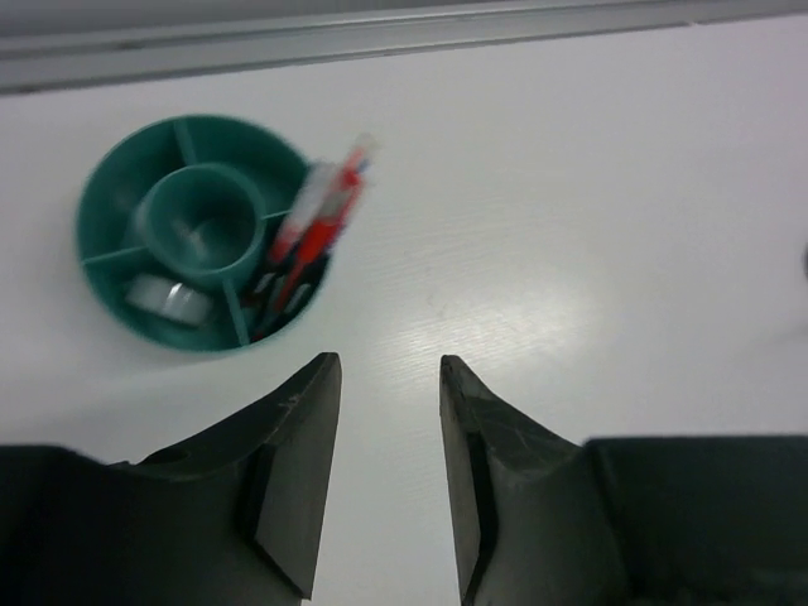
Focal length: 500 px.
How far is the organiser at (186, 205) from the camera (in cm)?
31.6
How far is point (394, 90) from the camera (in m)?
0.43
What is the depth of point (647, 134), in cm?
48.4
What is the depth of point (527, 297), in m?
0.44
